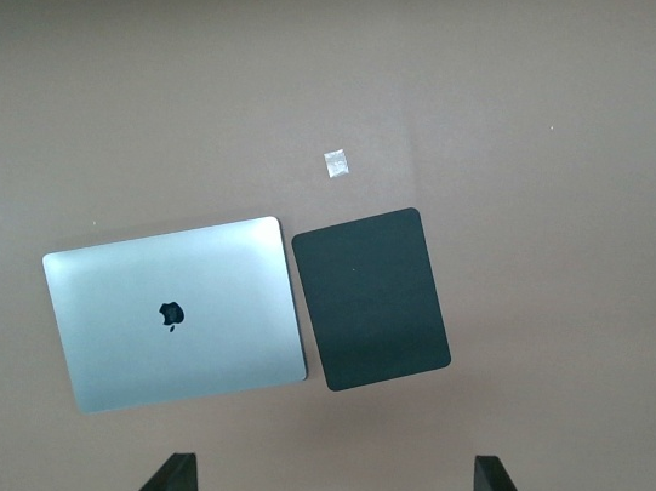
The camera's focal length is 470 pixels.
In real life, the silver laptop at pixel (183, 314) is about 30.3cm long.
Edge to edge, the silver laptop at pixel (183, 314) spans 20.8cm.
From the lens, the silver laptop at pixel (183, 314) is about 58.9cm away.
